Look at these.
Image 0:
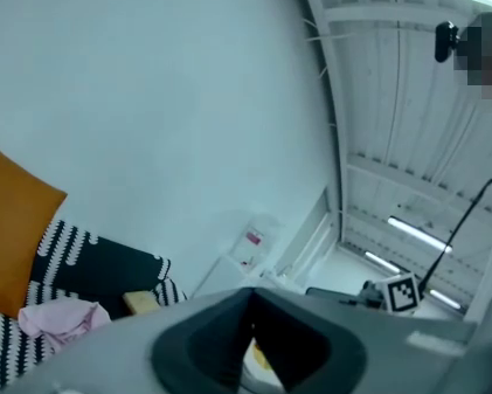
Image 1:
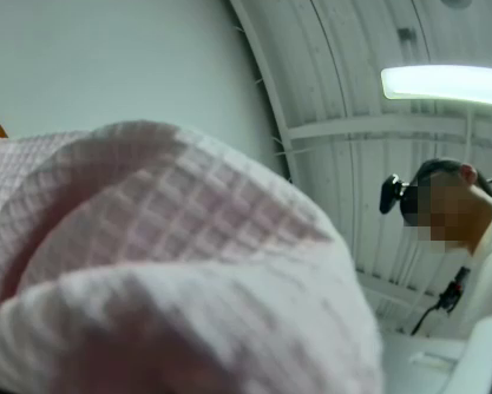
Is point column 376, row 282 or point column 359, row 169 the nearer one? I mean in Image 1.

Point column 359, row 169.

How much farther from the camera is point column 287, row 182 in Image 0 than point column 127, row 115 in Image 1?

0.978 m.

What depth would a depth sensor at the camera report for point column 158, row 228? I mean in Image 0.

1.140 m.

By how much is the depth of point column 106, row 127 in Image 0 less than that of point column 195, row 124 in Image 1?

0.731 m.

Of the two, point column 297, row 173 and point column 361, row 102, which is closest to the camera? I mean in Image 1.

Point column 361, row 102.

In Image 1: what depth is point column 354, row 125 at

1.403 m.

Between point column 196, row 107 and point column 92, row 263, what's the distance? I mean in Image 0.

1.151 m.

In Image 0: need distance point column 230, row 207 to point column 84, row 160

1.140 m.

